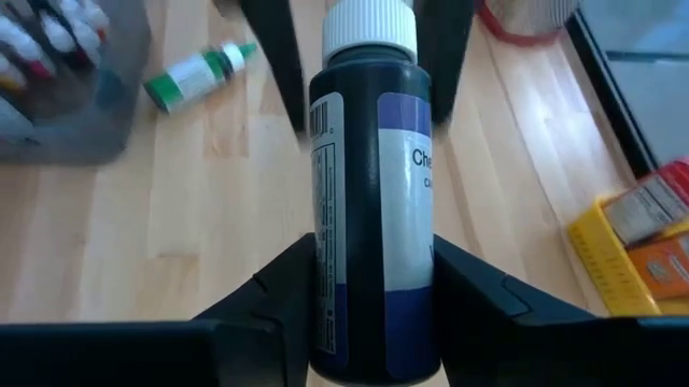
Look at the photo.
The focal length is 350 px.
Prompt: So how far is the dark bottle seen at [371, 204] from point [544, 34]?
a: 14.4 centimeters
b: 51.3 centimeters
c: 96.6 centimeters
d: 27.2 centimeters
Response: b

Prompt: Camera-wise, the dark bottle seen at [371, 204] or point [587, 157], which is closer?
a: the dark bottle seen at [371, 204]
b: point [587, 157]
Response: a

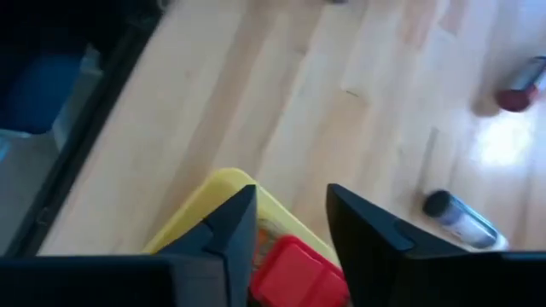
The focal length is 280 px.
Prompt: So how far is point [256, 92] from point [139, 209]?
a: 15.1 centimeters
b: 32.9 centimeters
Response: a

Prompt: Camera-wise, point [96, 168] or point [462, 87], which is closer?
a: point [96, 168]
b: point [462, 87]
Response: a

